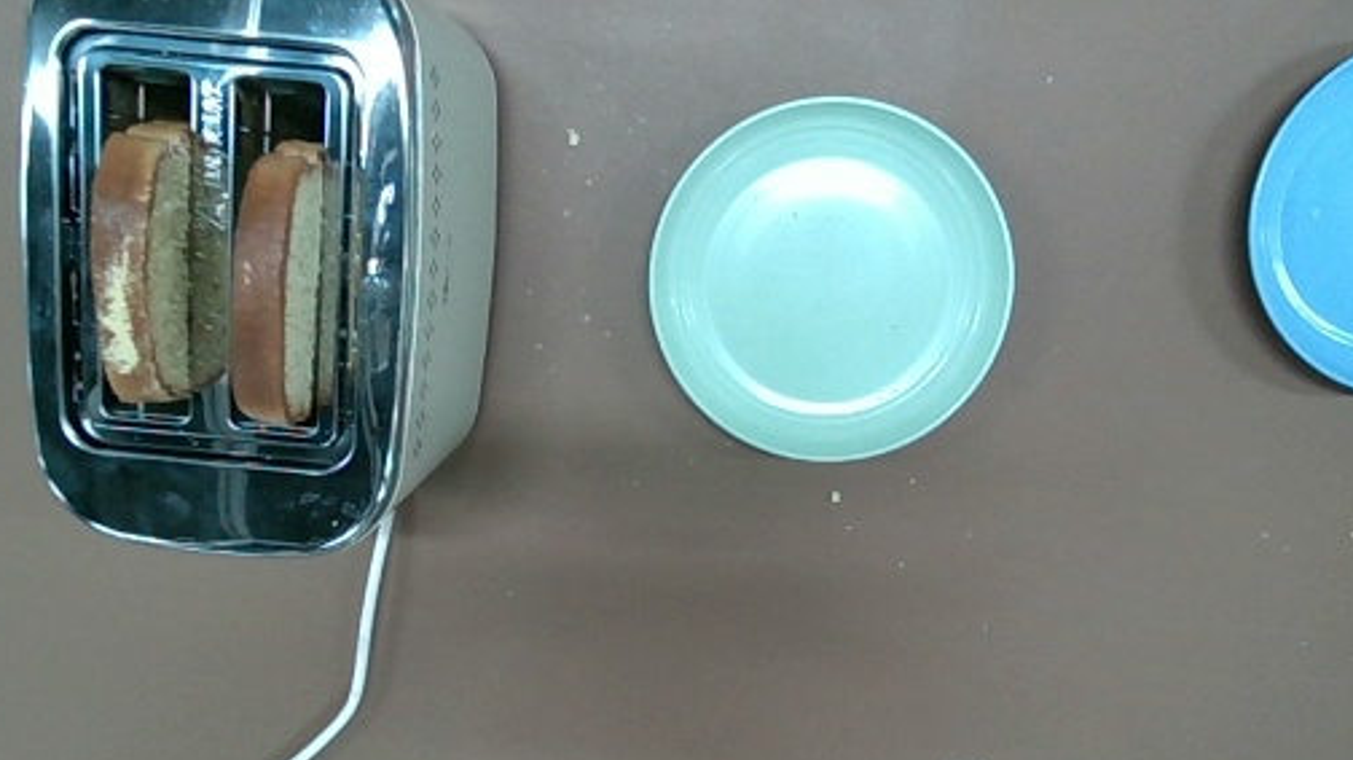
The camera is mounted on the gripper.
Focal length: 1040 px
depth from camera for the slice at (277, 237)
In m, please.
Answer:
0.369
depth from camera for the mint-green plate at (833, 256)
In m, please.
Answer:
0.579
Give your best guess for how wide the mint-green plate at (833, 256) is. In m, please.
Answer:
0.198
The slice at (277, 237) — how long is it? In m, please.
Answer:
0.104
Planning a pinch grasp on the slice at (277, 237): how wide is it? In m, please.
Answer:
0.032
